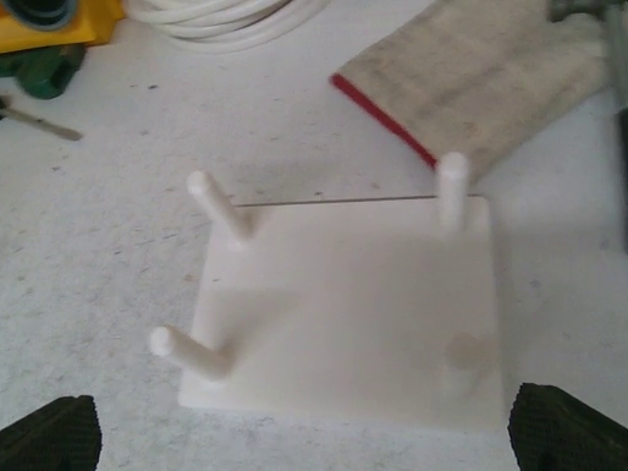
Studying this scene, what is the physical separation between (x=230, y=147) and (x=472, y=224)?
173 mm

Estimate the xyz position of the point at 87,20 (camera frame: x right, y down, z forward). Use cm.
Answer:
(-18.9, -17.9, 38.9)

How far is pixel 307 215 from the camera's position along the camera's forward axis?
0.28 meters

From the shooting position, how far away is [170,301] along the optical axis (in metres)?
0.28

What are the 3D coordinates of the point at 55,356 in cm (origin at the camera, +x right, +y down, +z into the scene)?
(-16.1, 7.5, 28.4)

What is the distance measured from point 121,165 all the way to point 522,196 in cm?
27.4

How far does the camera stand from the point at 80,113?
0.39 metres

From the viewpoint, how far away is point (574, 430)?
0.241ft

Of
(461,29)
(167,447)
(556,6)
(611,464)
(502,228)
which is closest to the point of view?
(611,464)

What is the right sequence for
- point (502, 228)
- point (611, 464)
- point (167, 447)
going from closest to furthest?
1. point (611, 464)
2. point (167, 447)
3. point (502, 228)

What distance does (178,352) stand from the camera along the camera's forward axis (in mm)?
202

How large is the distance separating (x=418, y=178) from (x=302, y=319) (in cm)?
11.2

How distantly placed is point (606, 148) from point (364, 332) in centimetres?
17.2

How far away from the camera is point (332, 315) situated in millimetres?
249

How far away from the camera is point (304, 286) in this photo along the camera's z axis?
0.863ft

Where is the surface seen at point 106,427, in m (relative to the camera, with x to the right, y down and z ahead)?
(-0.116, 0.107, 0.255)

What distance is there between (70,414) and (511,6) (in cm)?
33.9

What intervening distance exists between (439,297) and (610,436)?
6.81 inches

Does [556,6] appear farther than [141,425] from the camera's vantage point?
Yes

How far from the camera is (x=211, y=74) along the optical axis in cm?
37.6

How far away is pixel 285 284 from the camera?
0.874 feet

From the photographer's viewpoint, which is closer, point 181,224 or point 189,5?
point 181,224

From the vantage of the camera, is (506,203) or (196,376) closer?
(196,376)
